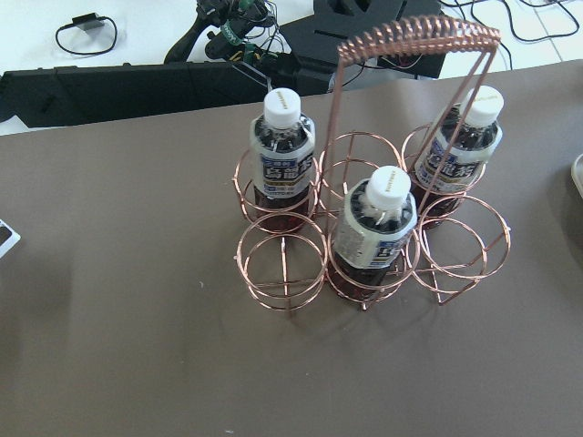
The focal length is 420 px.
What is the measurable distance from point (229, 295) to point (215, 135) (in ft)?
0.759

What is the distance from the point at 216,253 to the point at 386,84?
347 mm

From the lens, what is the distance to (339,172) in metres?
0.570

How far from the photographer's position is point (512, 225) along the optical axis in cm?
53.1

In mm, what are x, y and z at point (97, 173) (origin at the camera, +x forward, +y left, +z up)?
(575, 263, 65)

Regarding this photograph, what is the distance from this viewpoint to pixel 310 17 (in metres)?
0.661

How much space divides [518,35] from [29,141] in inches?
34.01

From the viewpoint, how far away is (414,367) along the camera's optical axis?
1.525ft

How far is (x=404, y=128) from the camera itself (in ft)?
1.942

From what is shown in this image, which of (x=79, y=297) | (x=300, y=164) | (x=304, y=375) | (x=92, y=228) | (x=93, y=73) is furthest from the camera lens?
(x=93, y=73)

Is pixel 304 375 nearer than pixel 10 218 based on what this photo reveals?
Yes

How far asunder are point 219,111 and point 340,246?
32.5cm

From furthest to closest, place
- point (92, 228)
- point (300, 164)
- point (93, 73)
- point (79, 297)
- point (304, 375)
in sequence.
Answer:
point (93, 73) → point (92, 228) → point (79, 297) → point (304, 375) → point (300, 164)

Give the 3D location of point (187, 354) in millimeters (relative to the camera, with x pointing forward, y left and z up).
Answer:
(476, 118, -150)

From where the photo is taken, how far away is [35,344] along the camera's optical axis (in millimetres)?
484

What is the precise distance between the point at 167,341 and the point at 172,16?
0.655 metres

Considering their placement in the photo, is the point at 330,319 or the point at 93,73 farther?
the point at 93,73

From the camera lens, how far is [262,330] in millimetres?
485

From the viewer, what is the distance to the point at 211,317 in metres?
0.492

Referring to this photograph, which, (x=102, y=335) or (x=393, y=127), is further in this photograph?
(x=393, y=127)

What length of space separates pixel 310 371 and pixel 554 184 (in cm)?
39.8

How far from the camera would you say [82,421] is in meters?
0.450

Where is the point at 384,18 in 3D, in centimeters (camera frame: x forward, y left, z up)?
(64.9, -14.2, 31.0)
